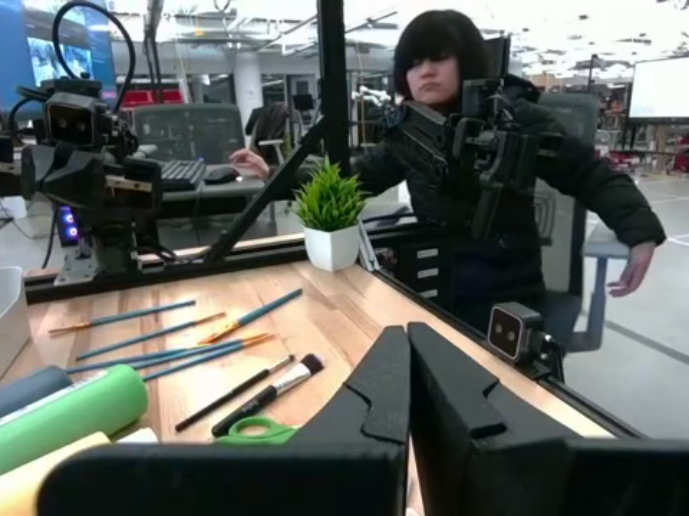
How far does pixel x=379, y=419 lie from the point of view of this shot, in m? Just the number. 0.063
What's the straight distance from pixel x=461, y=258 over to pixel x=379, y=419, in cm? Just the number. 88.3
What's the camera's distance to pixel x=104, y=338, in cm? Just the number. 54.8
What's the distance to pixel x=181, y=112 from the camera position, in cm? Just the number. 188.0
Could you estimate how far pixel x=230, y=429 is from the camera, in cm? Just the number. 37.4
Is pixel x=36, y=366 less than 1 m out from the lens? Yes
